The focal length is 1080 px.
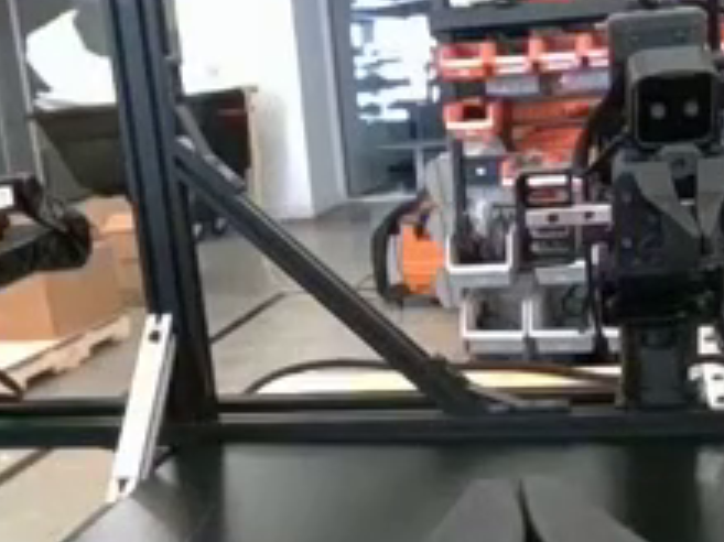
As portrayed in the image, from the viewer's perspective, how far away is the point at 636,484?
67.5cm

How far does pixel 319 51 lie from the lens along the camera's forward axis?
5431mm

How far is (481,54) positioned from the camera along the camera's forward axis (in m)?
2.887

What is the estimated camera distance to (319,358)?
993mm

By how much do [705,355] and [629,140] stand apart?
23.8 centimetres

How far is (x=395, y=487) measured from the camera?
0.715m

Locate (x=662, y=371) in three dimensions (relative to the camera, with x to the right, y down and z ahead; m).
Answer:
(0.219, 0.073, 0.758)

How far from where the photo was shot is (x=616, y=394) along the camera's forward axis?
813 millimetres

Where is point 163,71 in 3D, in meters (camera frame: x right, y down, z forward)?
(-0.147, -0.149, 0.817)

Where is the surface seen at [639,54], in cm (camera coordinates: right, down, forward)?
(16.2, -12.5, 61.9)

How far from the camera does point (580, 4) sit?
2.399 metres

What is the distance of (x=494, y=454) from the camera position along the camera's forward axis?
0.753 meters

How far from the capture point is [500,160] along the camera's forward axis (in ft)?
8.086

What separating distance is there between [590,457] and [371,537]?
0.179 metres
